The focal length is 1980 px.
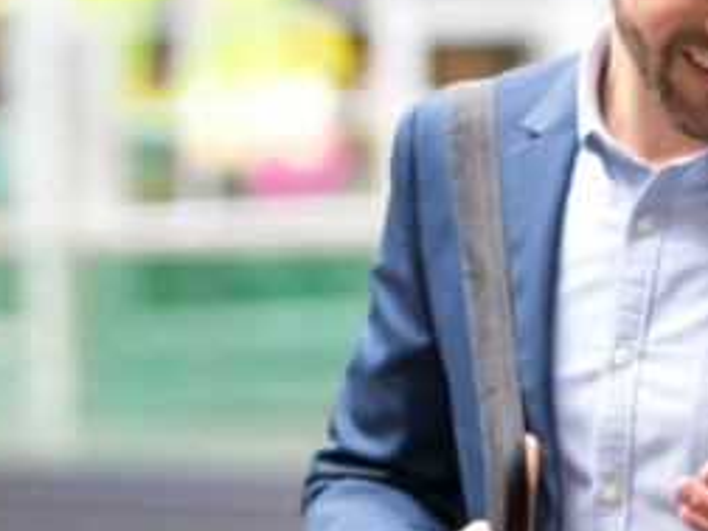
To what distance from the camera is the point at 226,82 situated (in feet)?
51.7

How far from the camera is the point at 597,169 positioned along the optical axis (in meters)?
1.67

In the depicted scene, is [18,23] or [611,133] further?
[18,23]

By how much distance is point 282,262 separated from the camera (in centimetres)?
884

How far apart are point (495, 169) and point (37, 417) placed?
8.19 metres

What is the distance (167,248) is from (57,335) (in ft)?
2.73

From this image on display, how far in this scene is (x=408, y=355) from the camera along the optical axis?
66.9 inches

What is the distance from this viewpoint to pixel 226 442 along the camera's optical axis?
29.4 ft

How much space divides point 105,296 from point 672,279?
7882mm

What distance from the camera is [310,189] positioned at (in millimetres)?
15473

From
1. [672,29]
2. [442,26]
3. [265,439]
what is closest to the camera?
[672,29]

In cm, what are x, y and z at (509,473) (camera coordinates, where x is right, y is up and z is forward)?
(12, -16, 154)

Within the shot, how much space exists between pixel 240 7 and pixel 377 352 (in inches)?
555

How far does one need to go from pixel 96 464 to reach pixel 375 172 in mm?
6575

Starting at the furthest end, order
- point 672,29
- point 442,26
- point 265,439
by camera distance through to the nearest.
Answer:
point 442,26 > point 265,439 > point 672,29

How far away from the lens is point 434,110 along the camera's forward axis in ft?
5.71

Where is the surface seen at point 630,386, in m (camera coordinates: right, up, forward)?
(0.22, -0.10, 1.58)

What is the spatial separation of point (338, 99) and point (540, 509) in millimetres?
14022

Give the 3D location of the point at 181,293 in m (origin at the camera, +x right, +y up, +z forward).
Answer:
(-0.79, -0.13, 9.09)

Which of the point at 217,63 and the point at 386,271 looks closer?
the point at 386,271

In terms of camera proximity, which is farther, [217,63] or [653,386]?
[217,63]

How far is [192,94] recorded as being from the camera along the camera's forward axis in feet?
51.4

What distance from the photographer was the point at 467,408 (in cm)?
164
